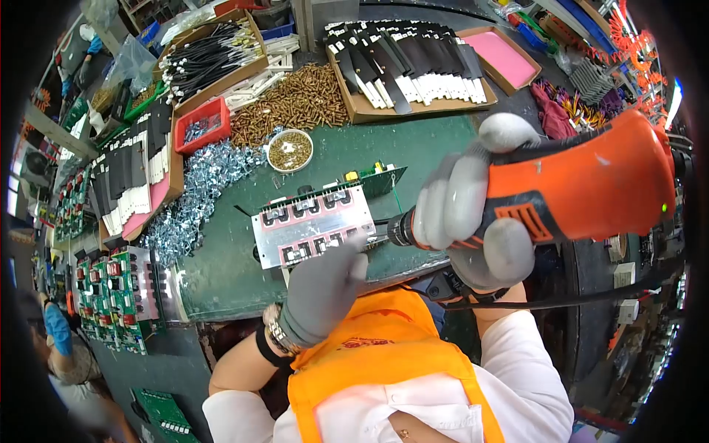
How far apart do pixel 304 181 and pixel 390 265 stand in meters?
0.238

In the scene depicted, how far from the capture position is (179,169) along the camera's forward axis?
38.9 centimetres

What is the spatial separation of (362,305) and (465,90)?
615 mm

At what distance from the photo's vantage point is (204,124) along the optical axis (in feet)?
1.439

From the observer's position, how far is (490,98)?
0.500 m

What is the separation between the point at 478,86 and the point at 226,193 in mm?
711

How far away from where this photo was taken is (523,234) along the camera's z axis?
0.078 metres

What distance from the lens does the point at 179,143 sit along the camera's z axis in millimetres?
397

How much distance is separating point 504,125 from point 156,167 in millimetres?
653

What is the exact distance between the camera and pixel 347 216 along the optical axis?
0.319 metres

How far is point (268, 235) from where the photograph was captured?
0.307 meters

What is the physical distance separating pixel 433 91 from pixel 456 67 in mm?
119

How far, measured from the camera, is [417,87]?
1.608ft

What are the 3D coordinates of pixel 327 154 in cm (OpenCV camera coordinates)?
(-5.8, -12.4, 46.4)

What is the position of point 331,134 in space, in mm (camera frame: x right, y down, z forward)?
(-51, -172, 472)

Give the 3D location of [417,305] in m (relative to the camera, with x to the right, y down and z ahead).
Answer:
(0.143, 0.208, 0.473)

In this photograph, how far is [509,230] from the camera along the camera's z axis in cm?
7.8
